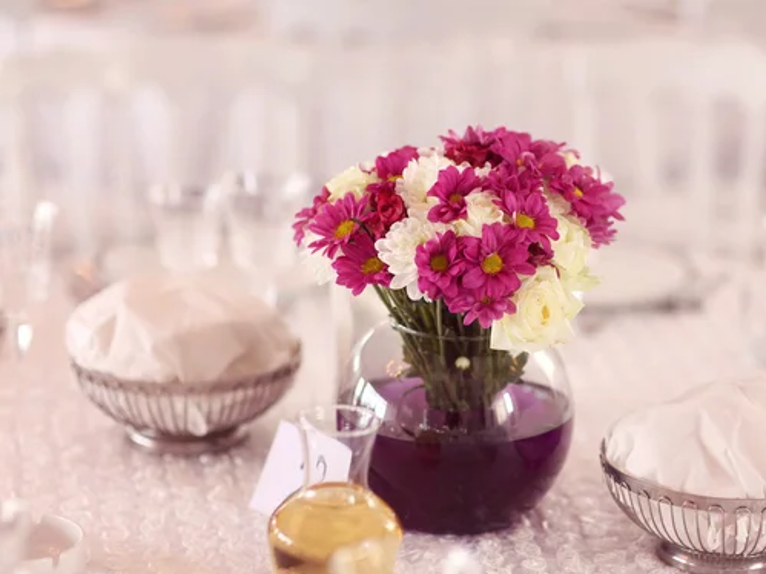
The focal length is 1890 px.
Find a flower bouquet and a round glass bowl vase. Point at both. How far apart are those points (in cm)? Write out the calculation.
Flower bouquet: pixel (467, 263), depth ≈ 123.0 cm
Round glass bowl vase: pixel (459, 427), depth ≈ 131.3 cm
Difference in the image plane ≈ 11.2 cm
Depth difference = 131.3 − 123.0 = 8.3 cm
Total distance = √(difference in the image plane² + depth difference²) = √(11.2² + 8.3²) = 13.9 cm
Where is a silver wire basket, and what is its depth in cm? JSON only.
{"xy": [726, 522], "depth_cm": 127.6}
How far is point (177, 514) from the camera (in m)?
1.387
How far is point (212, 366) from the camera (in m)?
1.445
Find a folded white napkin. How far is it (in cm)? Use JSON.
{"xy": [732, 441], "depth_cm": 129.0}
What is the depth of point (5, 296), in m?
1.487
